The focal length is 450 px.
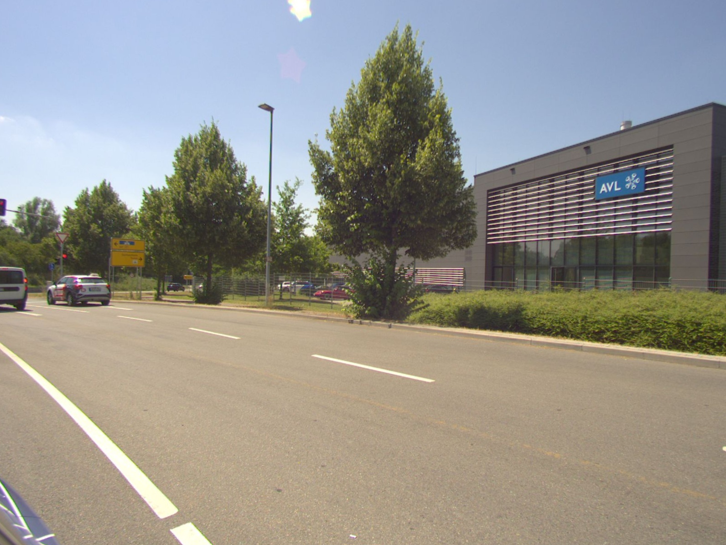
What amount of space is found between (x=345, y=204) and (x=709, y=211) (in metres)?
20.9

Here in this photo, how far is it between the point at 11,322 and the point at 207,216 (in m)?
10.9

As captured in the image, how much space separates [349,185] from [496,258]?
30.9 m

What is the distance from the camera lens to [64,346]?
974cm

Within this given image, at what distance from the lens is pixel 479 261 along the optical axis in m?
41.6

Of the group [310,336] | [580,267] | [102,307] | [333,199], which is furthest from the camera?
[580,267]

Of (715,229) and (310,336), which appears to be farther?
(715,229)

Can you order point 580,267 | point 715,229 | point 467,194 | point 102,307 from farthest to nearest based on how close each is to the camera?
point 580,267 → point 715,229 → point 102,307 → point 467,194

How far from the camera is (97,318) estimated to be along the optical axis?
16093 millimetres

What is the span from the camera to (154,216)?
24471 mm

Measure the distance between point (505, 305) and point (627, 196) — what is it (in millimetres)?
19379

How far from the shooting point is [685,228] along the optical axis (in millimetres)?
24513

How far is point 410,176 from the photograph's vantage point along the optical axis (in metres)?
12.3

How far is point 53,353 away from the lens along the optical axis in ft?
29.3

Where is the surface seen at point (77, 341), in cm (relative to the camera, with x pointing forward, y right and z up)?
(1069, -664, -155)

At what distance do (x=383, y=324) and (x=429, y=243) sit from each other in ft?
12.0

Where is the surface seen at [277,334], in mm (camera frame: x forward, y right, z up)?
(10930, -2033, -1450)

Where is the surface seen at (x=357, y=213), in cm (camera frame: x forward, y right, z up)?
(1320, -16, 167)

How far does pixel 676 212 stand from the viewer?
25.0 metres

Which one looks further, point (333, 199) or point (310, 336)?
point (333, 199)

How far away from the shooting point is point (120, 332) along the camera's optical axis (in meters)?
12.0

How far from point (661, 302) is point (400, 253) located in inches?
274

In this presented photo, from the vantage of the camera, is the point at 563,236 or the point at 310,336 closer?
the point at 310,336
